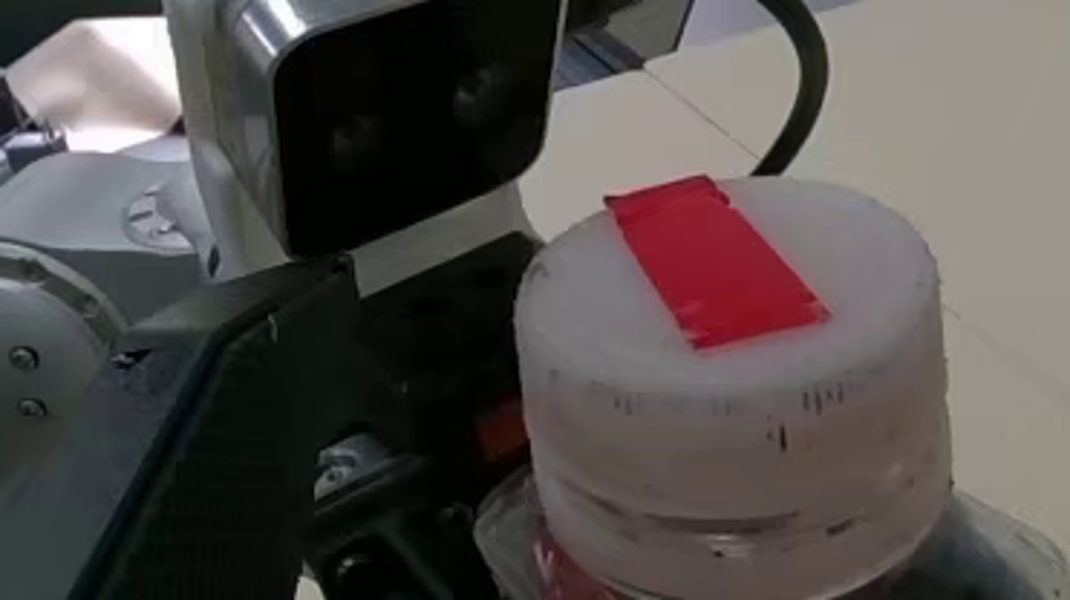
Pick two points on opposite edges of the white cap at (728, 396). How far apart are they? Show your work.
Actual span ≈ 3.7 cm
Edges: (528, 418), (944, 374)
Apparent span = √((944 − 528)² + (418 − 374)²) = 418 px
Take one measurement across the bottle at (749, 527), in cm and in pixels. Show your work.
Actual span ≈ 6.3 cm
Edges: (480, 527), (1025, 527)
Apparent span = 1025 − 480 = 545 px
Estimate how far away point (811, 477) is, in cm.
9.2
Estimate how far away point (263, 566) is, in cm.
7.9
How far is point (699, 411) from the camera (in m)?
0.09
